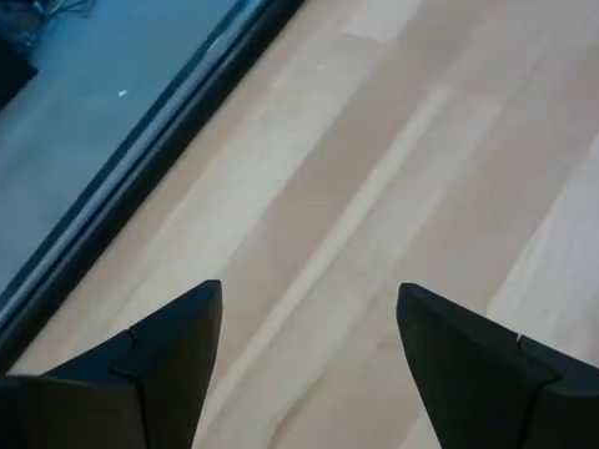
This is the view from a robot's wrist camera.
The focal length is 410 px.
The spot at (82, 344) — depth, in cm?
Looks like 27.3 centimeters.

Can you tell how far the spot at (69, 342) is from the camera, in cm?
Roughly 27.7 centimeters.

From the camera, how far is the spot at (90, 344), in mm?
Somewhere near 271 millimeters.

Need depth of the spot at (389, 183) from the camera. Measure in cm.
I'd estimate 25.1 centimeters.

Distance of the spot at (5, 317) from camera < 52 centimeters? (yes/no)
Yes

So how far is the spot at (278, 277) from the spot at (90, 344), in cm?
approx 14.5 centimeters

